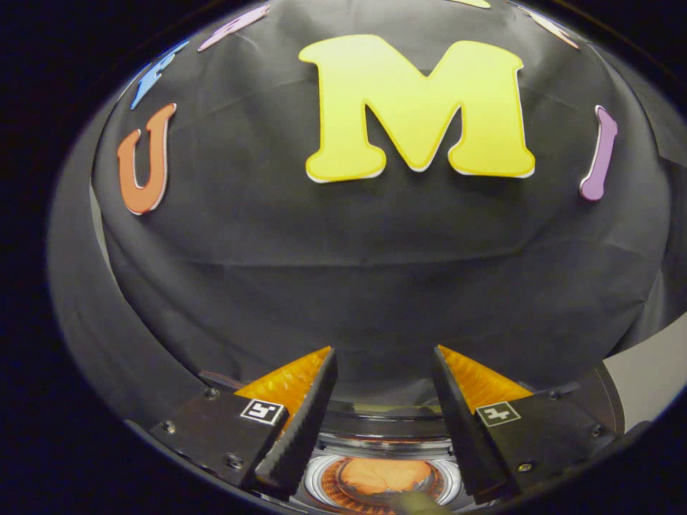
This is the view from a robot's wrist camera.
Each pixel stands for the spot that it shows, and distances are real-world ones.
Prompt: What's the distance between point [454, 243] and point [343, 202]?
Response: 20.2 centimetres

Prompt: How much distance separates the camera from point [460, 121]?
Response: 24.5 centimetres

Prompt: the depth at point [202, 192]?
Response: 37.7 centimetres

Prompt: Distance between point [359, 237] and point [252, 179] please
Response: 21.9 centimetres

